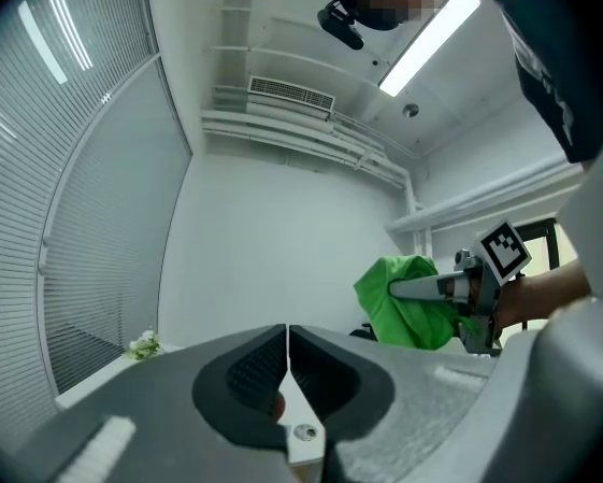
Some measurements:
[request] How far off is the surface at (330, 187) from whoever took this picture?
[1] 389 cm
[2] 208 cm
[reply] [2]
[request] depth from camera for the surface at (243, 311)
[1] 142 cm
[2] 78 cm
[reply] [1]
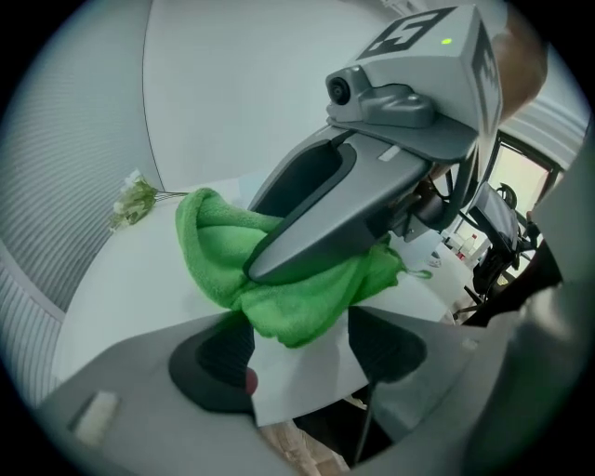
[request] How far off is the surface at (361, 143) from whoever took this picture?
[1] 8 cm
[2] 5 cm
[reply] [1]
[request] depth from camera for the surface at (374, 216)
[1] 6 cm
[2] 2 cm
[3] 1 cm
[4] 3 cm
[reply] [1]
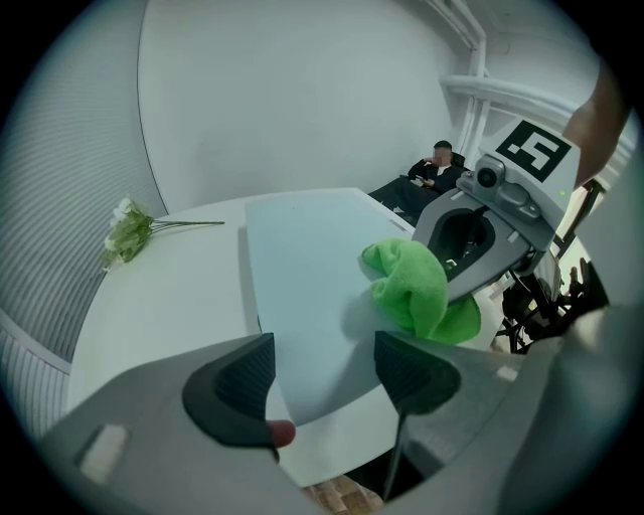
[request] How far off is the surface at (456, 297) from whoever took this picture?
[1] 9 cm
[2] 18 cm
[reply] [1]
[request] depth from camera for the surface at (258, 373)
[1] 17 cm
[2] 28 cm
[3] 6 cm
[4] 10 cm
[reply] [3]
